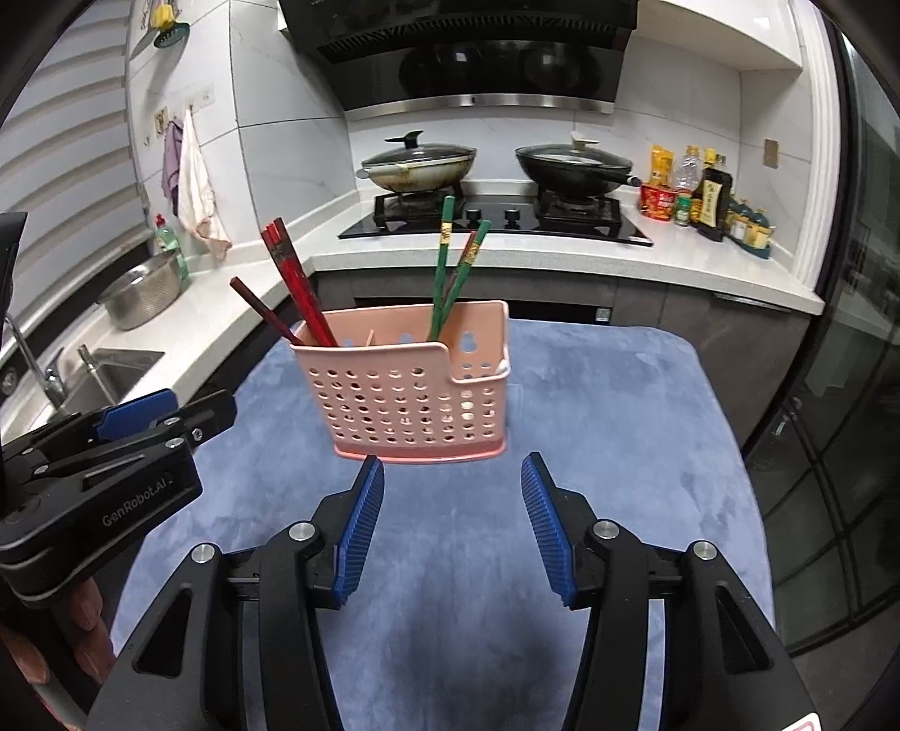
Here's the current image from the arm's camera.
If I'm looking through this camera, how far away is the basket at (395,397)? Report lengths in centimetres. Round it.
About 30 centimetres.

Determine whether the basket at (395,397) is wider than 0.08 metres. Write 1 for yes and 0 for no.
1

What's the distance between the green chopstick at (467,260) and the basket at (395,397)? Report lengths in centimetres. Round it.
About 13 centimetres apart.

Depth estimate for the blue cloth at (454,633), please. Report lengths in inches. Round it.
Around 9 inches.

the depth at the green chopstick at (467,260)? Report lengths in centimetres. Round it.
I'd say 27 centimetres.

